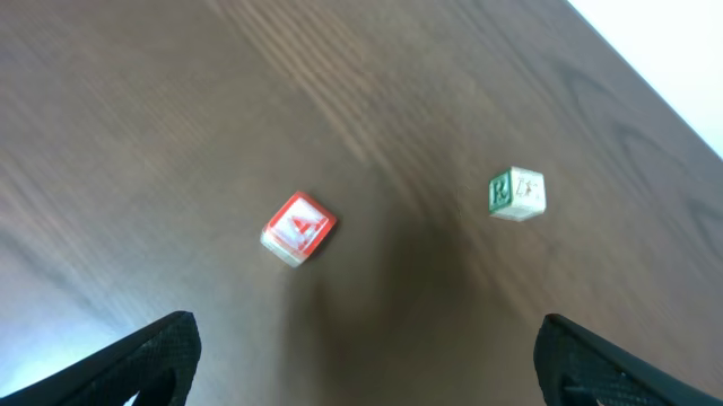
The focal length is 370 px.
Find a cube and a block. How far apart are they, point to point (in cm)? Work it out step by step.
Cube: at (517, 203), depth ≈ 27.7 cm
Block: at (297, 229), depth ≈ 21.6 cm
Gap across the image ≈ 15.6 cm
Depth gap = 27.7 - 21.6 = 6.1 cm
Total distance = √(gap across the image² + depth gap²) = √(15.6² + 6.1²) = 16.8 cm
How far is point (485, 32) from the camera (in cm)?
37.1
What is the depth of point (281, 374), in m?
0.217
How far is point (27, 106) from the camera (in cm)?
21.7
